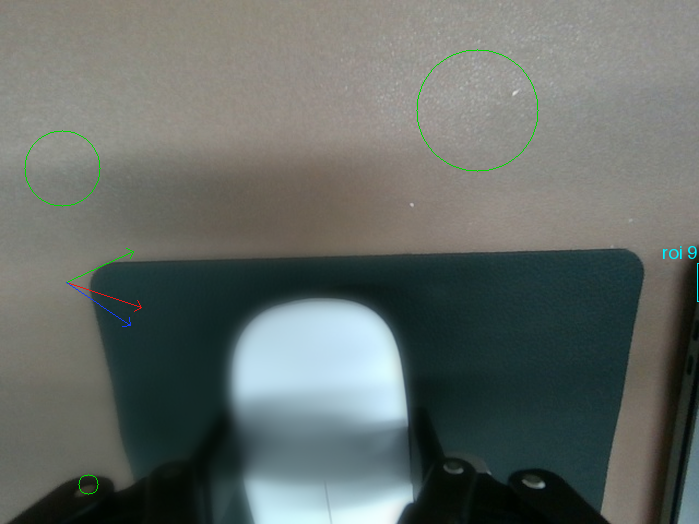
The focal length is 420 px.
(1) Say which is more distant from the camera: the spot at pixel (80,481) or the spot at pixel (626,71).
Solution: The spot at pixel (626,71).
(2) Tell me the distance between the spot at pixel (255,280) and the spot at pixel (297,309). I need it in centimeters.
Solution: 2.7 cm.
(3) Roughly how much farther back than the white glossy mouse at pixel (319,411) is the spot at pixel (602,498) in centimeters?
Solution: 4.8 cm.
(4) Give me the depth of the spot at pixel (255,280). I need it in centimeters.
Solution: 16.2 cm.
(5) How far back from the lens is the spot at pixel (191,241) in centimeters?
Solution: 15.8 cm.
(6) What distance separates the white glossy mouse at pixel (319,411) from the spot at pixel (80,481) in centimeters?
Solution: 7.0 cm.
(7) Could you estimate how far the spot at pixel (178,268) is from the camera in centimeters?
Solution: 16.0 cm.
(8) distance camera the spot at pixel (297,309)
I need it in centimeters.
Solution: 14.4 cm.
